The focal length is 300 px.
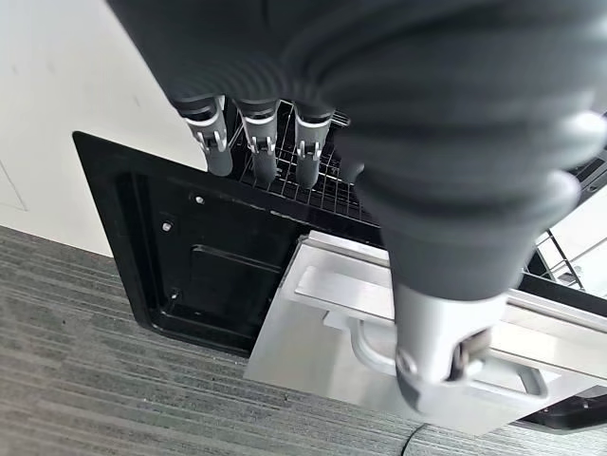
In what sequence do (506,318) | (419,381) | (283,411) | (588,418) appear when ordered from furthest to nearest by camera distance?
(283,411)
(588,418)
(506,318)
(419,381)

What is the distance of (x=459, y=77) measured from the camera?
0.133 ft

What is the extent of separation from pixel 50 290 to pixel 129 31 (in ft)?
2.62

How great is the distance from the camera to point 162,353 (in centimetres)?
63.3

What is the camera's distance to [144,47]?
0.07 m

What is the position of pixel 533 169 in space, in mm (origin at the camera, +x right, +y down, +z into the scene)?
(48, -16, 62)

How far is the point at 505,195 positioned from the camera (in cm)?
6.6

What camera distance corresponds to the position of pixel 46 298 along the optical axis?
633mm

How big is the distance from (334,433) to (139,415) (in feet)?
1.29

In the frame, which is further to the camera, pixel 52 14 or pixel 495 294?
pixel 52 14

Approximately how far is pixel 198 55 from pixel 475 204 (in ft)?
0.23

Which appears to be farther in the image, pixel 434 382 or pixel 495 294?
pixel 434 382

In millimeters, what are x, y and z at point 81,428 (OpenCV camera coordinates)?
(-407, 329, 523)

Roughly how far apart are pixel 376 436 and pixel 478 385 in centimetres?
52.8

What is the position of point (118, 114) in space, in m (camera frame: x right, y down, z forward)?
(-0.287, -0.200, 0.444)

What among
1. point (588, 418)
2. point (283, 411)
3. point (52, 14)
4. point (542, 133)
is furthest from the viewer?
point (283, 411)

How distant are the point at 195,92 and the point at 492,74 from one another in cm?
7.1

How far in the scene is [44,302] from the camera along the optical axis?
0.63 meters

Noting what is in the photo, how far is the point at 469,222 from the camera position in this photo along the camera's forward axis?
6.4 centimetres

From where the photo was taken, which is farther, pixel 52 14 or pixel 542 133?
pixel 52 14

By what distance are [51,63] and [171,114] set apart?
166mm

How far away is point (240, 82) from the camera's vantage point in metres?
0.07

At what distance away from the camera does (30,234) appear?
70.8cm
